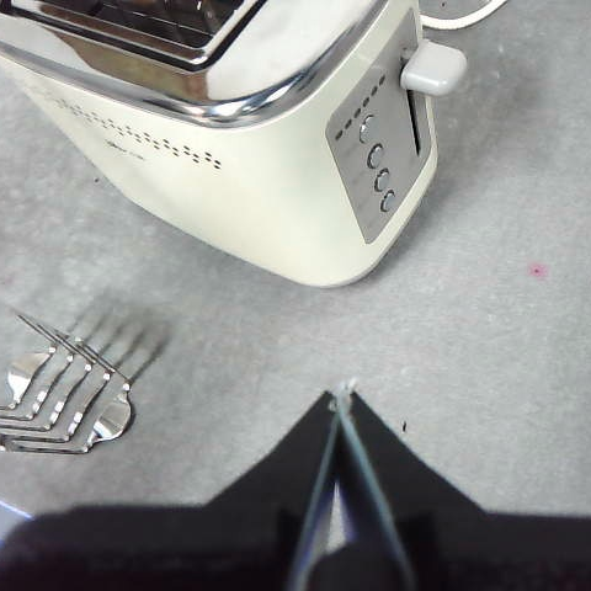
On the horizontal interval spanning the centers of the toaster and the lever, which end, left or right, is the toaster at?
left

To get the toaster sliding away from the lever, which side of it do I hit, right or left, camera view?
right

